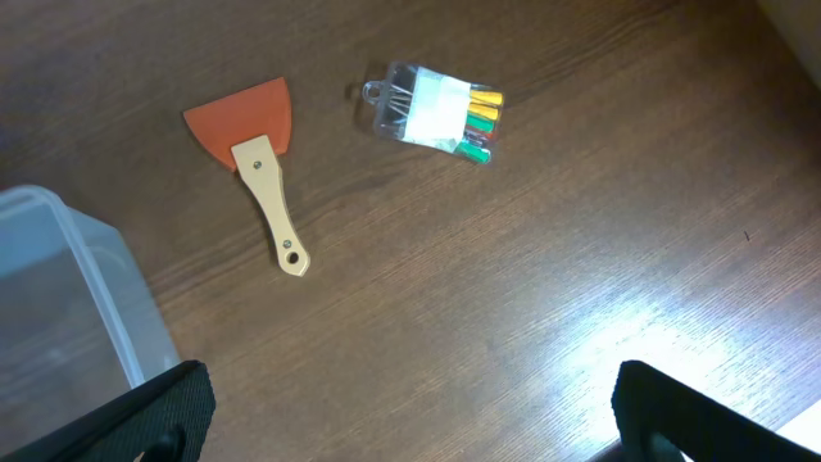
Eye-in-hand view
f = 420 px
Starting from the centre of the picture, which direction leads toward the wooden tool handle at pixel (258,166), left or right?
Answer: left
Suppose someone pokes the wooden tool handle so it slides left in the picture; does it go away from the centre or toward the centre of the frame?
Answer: away from the centre
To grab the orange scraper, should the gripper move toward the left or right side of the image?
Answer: left
